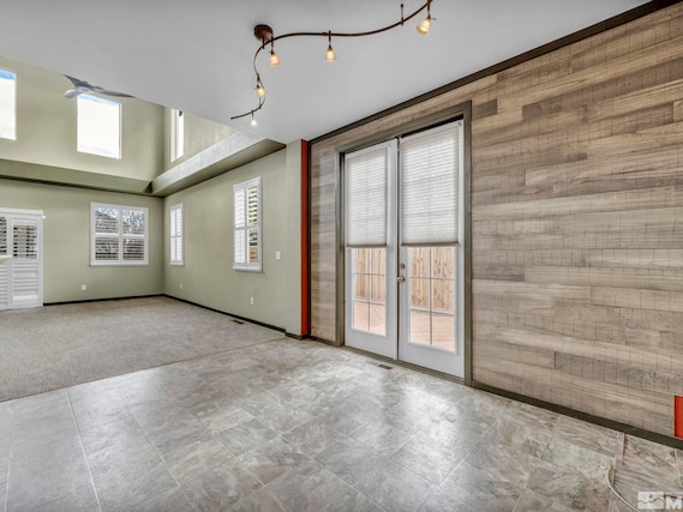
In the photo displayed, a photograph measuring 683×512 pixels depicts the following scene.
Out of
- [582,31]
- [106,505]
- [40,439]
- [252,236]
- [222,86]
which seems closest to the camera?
[106,505]

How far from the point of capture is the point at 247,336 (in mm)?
4488

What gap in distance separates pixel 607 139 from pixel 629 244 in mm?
721

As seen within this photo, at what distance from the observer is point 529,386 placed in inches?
100

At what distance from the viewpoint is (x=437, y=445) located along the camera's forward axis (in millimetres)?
1996

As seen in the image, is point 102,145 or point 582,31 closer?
point 582,31

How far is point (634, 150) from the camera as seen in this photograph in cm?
215

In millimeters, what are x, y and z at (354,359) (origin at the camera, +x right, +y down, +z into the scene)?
(140, 1171, 3586)

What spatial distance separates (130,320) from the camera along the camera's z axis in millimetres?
5363

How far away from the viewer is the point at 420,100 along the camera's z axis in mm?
3170

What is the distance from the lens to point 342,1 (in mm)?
2005

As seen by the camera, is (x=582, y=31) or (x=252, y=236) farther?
(x=252, y=236)

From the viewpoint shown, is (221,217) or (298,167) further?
(221,217)

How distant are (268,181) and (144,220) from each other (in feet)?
16.9

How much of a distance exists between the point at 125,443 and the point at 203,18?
2815mm

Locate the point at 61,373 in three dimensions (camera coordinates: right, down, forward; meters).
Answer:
(-2.77, 1.16, 2.98)

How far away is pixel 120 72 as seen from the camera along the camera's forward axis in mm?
2612

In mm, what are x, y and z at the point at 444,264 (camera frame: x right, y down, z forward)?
(999, 83, 3132)

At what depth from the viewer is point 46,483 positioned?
154cm

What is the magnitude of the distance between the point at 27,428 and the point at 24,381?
3.51 feet

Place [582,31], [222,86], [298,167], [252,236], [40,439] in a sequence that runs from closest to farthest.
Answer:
1. [40,439]
2. [582,31]
3. [222,86]
4. [298,167]
5. [252,236]

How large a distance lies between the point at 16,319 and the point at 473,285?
7.41m

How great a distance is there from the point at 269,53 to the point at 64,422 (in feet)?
10.2
